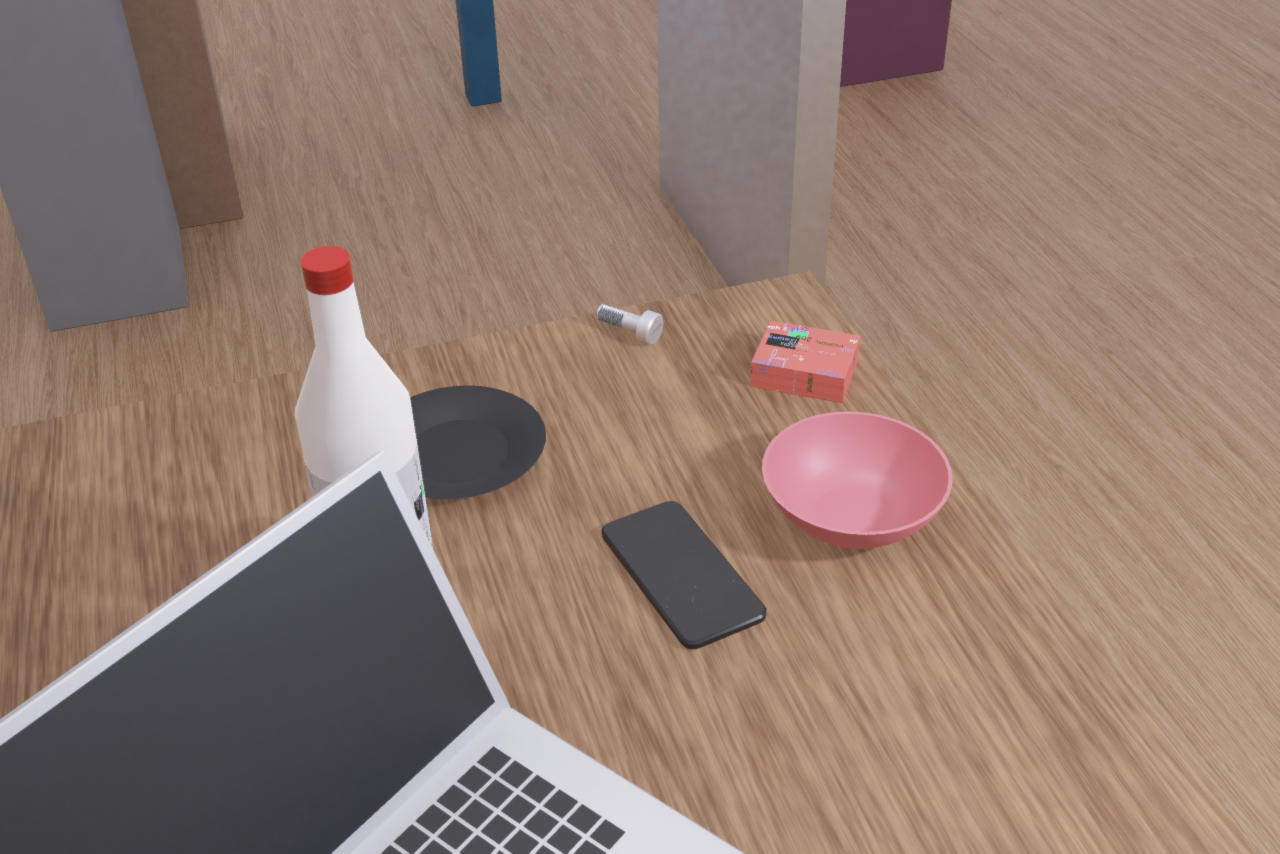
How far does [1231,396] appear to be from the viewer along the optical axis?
2.415 metres

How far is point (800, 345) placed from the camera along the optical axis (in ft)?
4.119

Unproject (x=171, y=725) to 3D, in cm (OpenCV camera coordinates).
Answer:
(-26.2, 16.7, 79.0)

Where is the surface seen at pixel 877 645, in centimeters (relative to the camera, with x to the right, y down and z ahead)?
(17.0, 15.7, 101.5)

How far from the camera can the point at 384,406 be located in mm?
917

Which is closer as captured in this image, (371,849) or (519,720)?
(371,849)

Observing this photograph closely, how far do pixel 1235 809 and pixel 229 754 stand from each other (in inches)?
54.89

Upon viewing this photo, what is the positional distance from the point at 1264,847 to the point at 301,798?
1.331 m

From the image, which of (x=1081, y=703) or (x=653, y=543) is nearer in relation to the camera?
(x=1081, y=703)

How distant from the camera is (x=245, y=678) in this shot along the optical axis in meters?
0.823

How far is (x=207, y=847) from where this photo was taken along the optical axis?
0.806 metres

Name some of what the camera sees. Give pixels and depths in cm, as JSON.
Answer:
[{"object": "plate", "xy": [474, 439], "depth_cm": 119.9}, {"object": "bolt", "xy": [640, 325], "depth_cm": 129.1}]

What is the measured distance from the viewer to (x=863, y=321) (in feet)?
8.565

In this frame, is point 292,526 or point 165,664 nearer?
point 165,664

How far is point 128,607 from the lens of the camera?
3.473 ft

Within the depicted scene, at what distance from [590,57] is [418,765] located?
285.9 cm

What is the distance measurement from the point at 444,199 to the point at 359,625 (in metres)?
2.212

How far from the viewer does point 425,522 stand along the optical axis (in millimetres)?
999
